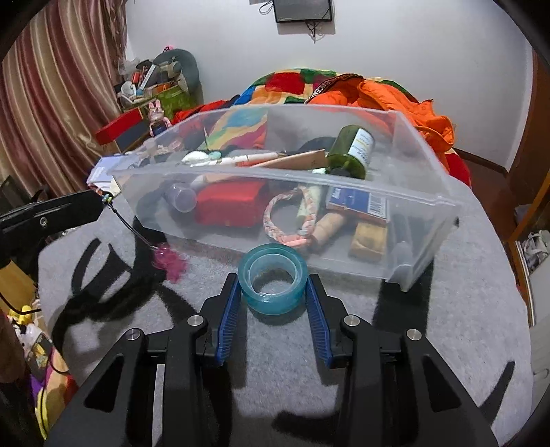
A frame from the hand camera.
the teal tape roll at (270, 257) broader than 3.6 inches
no
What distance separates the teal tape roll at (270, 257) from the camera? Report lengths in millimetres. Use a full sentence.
The depth of the teal tape roll at (270, 257) is 125 millimetres.
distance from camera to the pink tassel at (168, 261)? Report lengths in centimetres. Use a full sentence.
Looking through the camera, the pink tassel at (168, 261) is about 15.9 centimetres away.
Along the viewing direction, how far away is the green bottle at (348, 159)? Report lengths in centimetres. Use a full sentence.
The camera sees the green bottle at (348, 159) at a depth of 17.0 centimetres.
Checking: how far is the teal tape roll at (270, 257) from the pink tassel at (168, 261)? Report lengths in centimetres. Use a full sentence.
Taking depth into account, the teal tape roll at (270, 257) and the pink tassel at (168, 261) are 9.1 centimetres apart.
